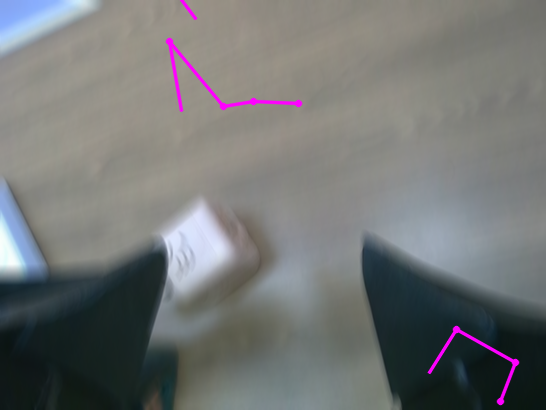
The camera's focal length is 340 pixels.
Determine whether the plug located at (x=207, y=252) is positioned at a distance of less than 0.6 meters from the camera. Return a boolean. True
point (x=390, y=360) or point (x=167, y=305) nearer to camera point (x=390, y=360)
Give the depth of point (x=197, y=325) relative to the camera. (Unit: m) 0.300
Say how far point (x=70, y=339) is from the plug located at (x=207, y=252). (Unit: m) 0.167
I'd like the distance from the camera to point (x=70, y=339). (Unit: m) 0.082
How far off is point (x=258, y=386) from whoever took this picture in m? 0.272
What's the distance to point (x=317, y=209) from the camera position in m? 0.289
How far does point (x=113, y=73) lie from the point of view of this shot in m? 0.402
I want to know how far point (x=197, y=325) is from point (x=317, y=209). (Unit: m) 0.148
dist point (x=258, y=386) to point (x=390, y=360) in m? 0.191
